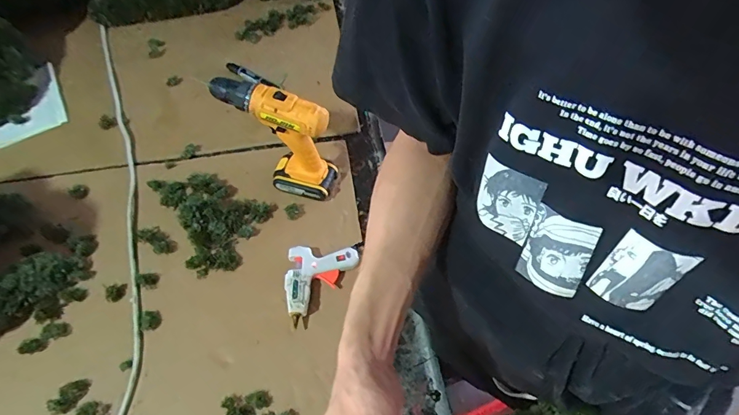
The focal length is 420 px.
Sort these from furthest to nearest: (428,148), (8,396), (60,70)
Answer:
(60,70)
(8,396)
(428,148)

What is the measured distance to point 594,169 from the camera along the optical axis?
0.887 ft

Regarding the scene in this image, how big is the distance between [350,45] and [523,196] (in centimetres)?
21.2

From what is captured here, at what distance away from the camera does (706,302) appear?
0.285 m

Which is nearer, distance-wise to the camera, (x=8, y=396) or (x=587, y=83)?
(x=587, y=83)

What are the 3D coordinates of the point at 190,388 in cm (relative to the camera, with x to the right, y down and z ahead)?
(-26.3, 26.7, 62.0)

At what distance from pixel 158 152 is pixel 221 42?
0.333 m

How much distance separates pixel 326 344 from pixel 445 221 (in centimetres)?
33.2

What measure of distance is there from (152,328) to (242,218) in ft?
0.741

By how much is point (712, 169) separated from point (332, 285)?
0.541 meters

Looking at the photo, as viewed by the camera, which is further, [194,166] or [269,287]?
[194,166]

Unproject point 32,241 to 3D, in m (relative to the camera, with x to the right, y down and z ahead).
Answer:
(-0.627, 0.063, 0.784)

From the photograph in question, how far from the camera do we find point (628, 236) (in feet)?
0.906

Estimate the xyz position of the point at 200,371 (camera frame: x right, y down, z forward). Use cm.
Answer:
(-25.4, 24.6, 63.2)

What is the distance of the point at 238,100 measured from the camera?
65.7 cm

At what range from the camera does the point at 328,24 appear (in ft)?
3.446

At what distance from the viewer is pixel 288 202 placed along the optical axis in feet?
2.556

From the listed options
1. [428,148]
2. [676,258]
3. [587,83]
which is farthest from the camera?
[428,148]

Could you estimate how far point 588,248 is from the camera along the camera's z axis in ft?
0.991

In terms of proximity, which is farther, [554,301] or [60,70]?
[60,70]

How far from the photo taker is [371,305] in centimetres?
37.0

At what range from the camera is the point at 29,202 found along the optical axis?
78.1 cm

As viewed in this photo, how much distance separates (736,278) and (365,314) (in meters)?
0.257
